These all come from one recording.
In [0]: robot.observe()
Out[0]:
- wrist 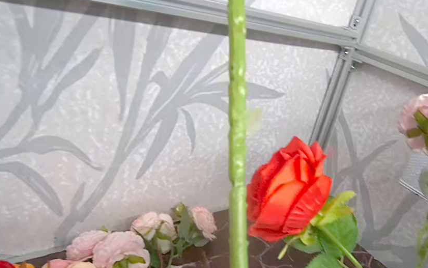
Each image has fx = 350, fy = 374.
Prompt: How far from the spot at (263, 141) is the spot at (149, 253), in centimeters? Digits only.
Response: 36.4

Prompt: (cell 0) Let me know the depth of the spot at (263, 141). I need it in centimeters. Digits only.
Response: 80.5

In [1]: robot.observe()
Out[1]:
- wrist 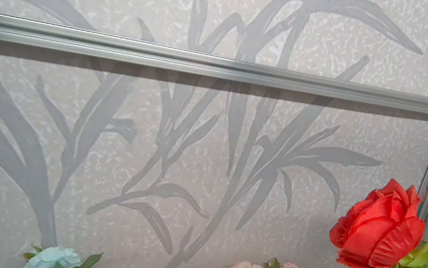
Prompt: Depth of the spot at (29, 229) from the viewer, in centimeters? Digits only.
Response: 57.9

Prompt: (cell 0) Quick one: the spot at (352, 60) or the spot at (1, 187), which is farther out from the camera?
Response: spot at (352, 60)

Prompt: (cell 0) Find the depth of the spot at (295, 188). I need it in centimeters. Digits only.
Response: 24.1

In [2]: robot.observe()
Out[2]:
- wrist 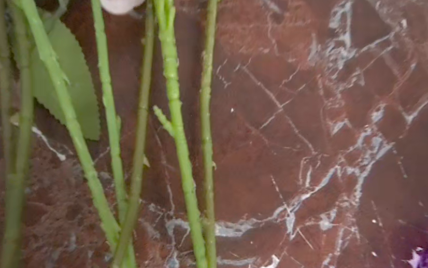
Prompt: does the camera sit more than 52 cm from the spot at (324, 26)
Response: no

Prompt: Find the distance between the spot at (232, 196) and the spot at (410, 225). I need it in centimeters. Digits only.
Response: 12.4

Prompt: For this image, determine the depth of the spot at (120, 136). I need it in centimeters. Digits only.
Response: 17.4

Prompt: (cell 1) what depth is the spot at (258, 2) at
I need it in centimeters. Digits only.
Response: 58.6

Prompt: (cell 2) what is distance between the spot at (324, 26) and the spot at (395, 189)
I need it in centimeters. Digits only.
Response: 11.2

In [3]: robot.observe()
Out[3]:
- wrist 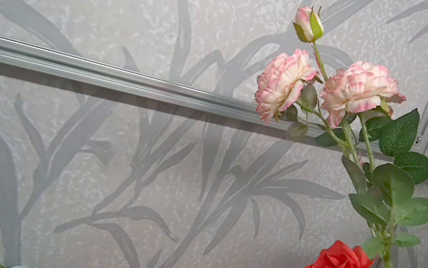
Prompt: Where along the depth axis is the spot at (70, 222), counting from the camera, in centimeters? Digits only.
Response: 60.2

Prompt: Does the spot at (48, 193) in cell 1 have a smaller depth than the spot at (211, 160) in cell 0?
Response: yes

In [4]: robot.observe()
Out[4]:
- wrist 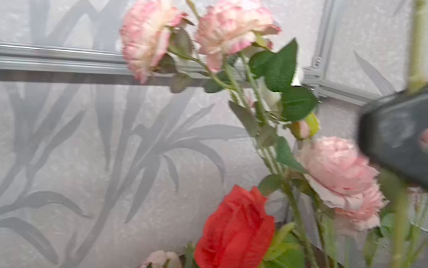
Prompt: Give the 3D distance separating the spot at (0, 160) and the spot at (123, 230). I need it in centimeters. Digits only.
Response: 25.0

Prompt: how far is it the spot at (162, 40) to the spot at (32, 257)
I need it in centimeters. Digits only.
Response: 48.5

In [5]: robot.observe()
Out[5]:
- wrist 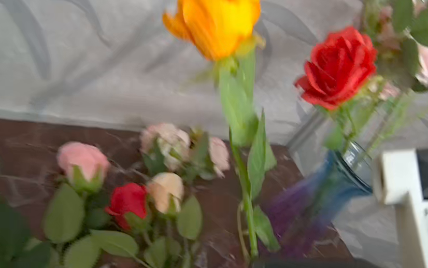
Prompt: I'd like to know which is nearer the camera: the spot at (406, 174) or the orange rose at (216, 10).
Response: spot at (406, 174)

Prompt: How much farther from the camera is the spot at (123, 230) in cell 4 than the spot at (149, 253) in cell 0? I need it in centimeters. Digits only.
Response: 13.3

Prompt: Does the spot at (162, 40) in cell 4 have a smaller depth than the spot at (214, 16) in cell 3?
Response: yes

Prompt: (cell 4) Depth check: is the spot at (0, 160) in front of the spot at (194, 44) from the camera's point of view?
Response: no

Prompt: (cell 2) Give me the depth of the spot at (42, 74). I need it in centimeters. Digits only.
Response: 15.9

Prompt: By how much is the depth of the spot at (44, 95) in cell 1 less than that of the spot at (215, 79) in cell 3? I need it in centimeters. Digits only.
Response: 8.9

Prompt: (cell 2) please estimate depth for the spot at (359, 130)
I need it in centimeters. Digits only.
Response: 22.2

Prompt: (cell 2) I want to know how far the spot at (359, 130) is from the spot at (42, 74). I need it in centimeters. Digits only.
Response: 18.1

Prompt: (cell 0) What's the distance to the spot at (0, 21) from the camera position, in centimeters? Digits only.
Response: 45.9

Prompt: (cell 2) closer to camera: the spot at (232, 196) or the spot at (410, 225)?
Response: spot at (232, 196)

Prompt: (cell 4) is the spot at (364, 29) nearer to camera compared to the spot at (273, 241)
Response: no

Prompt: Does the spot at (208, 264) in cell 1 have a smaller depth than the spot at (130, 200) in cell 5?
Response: no

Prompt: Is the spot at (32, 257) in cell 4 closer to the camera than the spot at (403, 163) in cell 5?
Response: no

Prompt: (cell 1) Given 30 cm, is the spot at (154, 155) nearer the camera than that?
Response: no

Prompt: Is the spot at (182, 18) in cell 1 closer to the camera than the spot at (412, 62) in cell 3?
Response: yes

